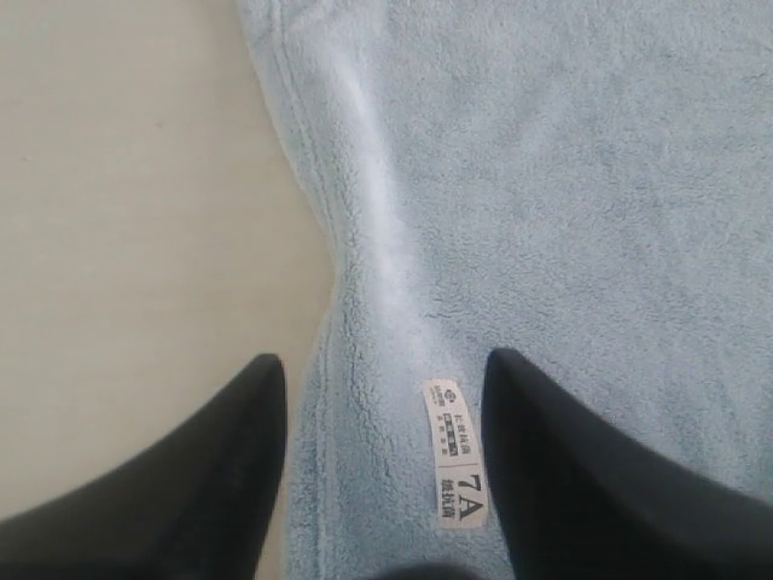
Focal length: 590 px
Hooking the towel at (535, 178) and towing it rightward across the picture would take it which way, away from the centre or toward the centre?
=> Away from the centre.
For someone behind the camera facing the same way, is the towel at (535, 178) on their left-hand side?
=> No.
